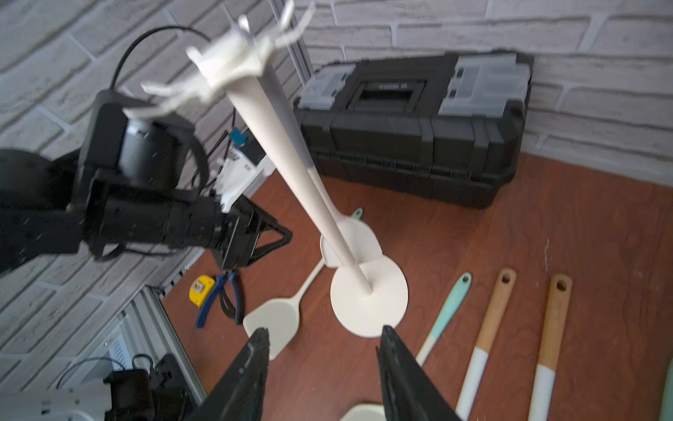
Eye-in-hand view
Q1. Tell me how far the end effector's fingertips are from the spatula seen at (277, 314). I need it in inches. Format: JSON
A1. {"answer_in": 15}

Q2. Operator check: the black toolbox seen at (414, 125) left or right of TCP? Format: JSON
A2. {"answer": "right"}

